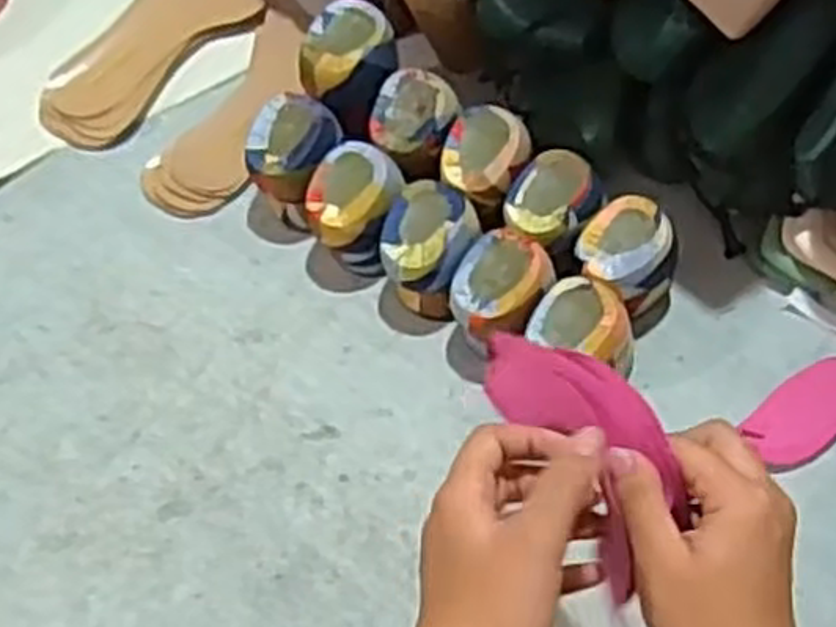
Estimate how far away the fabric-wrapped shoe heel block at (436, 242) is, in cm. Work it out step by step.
Edge pixels: (448, 187), (403, 305)
Physical span ~ 7.5 cm
Span in the image = sqrt((448 - 403)**2 + (305 - 187)**2) = 126 px
Focal length ~ 1120 px
Distance = focal length * physical span / span in the image = 1120 * 7.5 / 126 = 66.7 cm
